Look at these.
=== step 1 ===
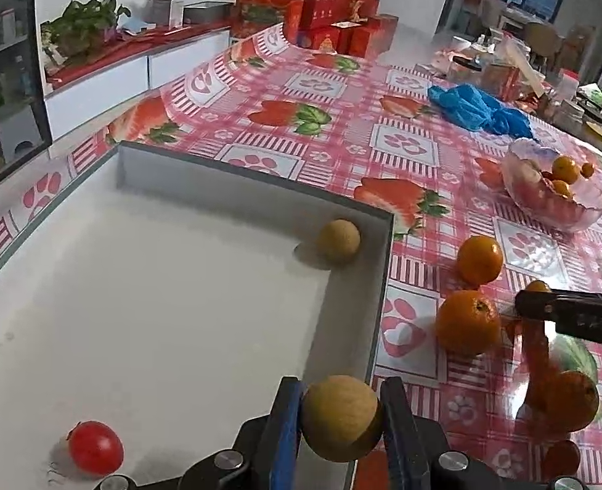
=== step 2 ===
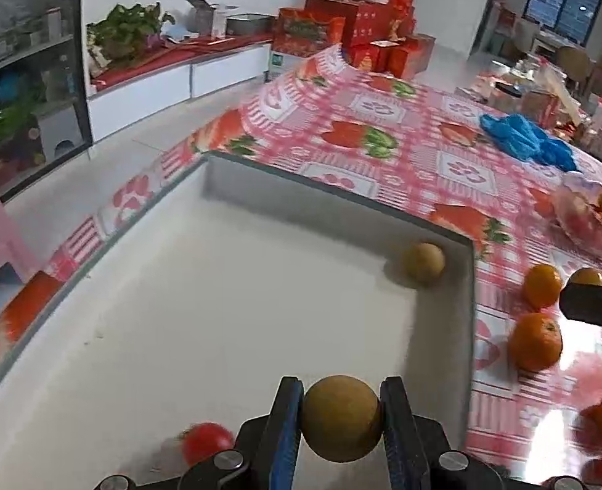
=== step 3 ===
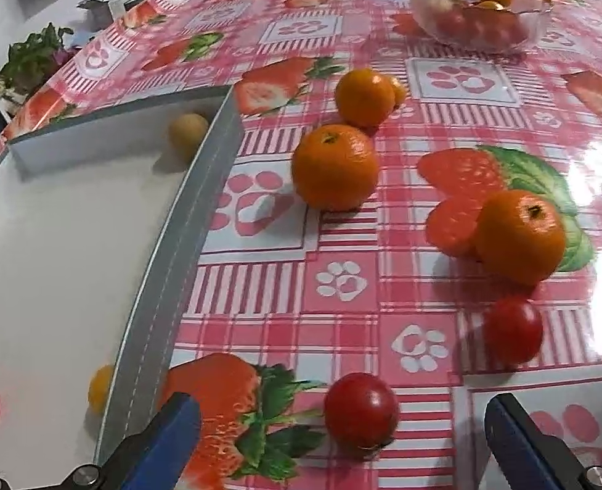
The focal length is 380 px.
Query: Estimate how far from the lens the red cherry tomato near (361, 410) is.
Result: 0.099 m
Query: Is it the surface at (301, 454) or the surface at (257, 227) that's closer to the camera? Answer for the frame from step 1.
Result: The surface at (301, 454)
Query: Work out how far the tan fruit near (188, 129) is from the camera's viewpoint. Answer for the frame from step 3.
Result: 0.199 m
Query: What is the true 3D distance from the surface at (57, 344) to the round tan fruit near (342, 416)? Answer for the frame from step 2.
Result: 0.160 m
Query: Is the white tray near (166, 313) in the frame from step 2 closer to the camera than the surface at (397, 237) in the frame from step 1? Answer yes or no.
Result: Yes
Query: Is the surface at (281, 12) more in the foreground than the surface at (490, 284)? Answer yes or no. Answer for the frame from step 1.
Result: No
